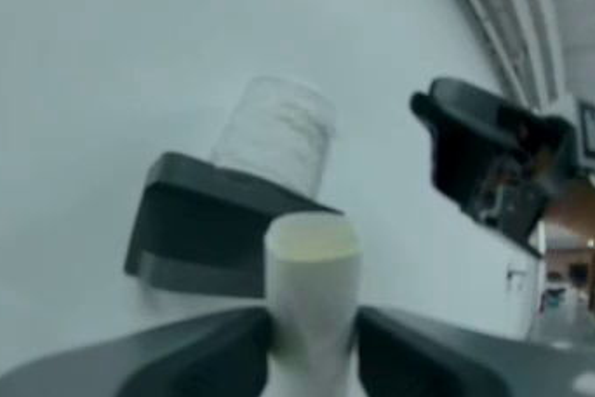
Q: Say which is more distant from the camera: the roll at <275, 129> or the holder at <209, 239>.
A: holder
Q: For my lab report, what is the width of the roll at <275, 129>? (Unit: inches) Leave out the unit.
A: 3.5
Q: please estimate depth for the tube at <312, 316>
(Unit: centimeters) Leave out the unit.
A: 8.4
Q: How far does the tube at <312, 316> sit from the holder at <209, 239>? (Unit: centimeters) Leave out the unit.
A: 19.1
